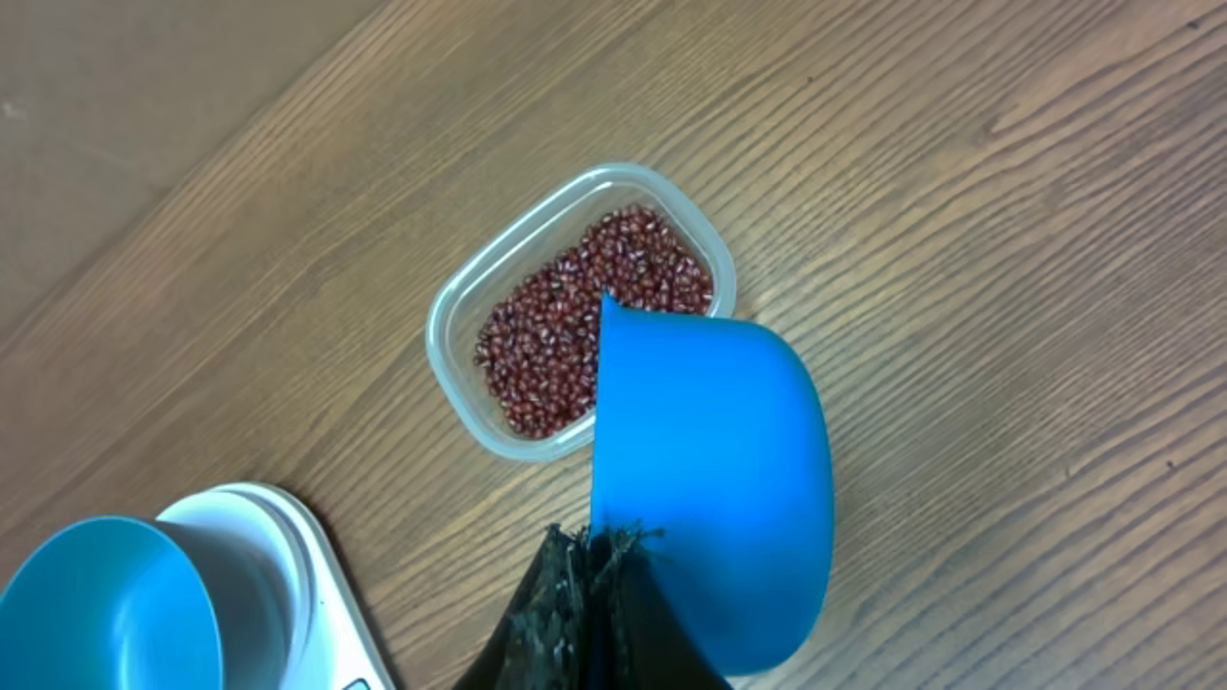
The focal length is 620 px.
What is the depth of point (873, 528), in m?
0.326
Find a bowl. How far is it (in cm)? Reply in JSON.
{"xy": [616, 184], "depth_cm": 33.2}
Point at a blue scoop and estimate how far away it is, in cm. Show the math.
Location: (714, 451)
Edges: (592, 481), (832, 494)
Apparent size = sqrt((832 - 592)^2 + (494 - 481)^2) = 240 px
Physical size: about 4.1 cm
Distance = focal length * physical size / apparent size = 620 * 4.1 / 240 = 10.6 cm
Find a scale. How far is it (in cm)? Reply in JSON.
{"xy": [244, 510], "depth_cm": 38.8}
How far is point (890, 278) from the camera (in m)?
0.347
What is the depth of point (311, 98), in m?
0.484
